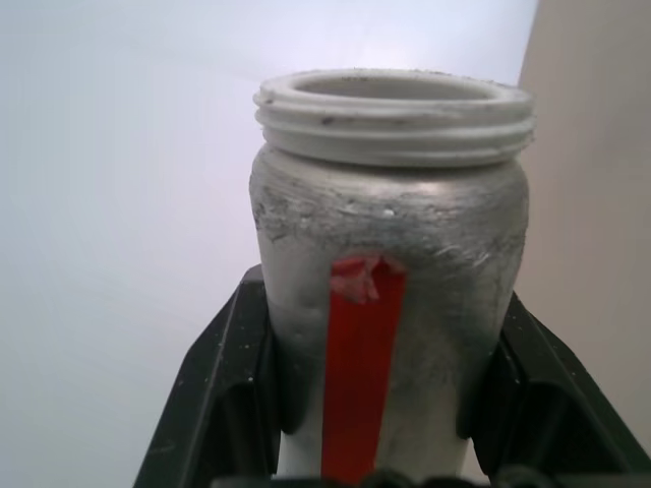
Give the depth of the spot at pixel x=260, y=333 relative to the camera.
Depth: 0.066 m.

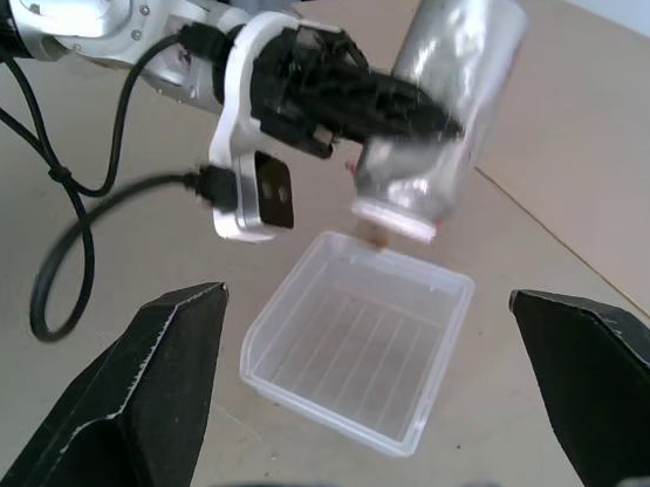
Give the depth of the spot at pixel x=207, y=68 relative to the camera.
Depth: 0.234 m.

